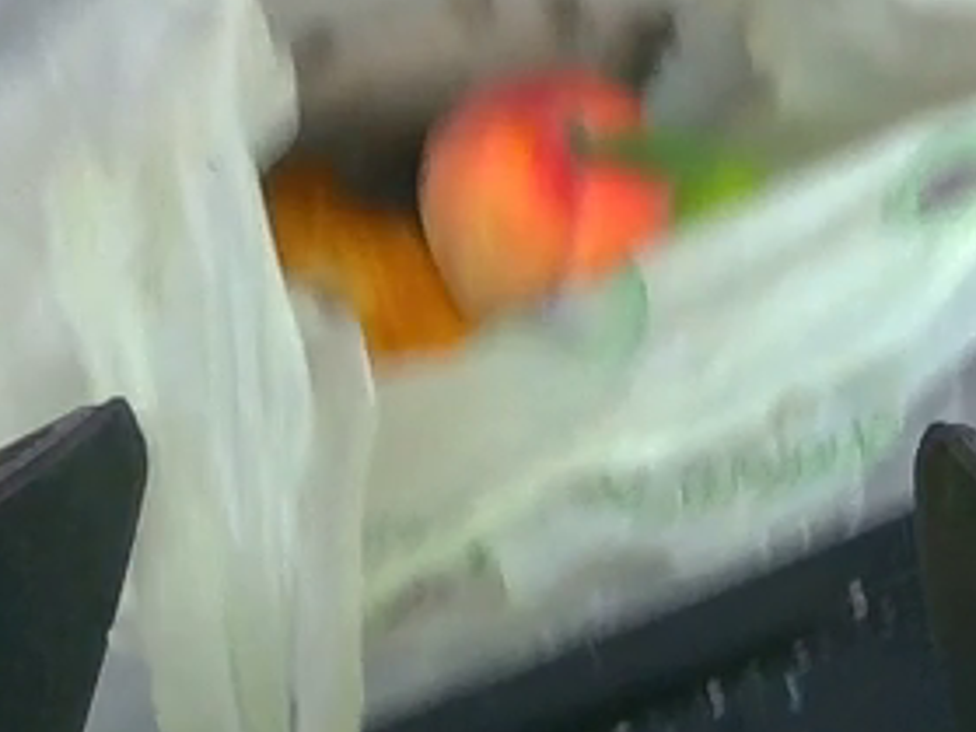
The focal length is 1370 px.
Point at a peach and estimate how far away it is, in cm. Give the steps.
Location: (526, 215)
Opposite edges: (502, 81), (575, 286)
Size in the image = sqrt((575 - 502)^2 + (286 - 81)^2) = 218 px
True size: about 6.3 cm
Distance from the camera = focal length * true size / size in the image = 1370 * 6.3 / 218 = 39.6 cm
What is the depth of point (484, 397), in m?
0.357
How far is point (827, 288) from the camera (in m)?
0.353
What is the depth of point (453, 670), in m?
0.455
